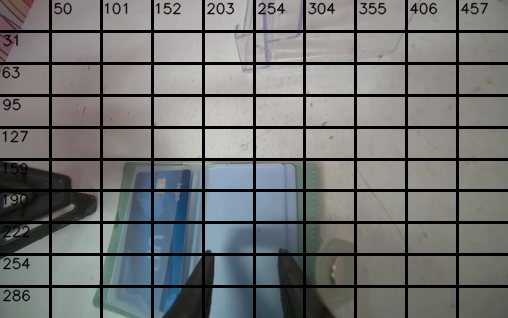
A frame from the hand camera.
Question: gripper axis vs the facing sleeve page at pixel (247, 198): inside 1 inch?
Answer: Yes.

